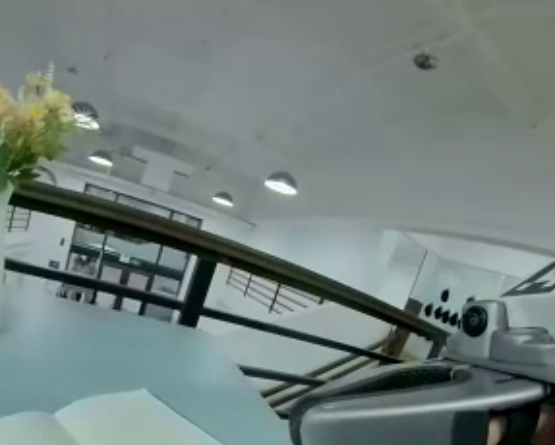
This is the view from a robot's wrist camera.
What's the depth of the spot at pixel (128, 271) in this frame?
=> 534.3cm
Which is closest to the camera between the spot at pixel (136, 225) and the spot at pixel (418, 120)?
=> the spot at pixel (136, 225)
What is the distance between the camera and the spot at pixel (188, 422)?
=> 29.6cm
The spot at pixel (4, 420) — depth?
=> 14.9cm
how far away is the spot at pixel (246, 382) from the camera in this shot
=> 50.6cm
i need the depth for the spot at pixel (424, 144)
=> 339.2cm
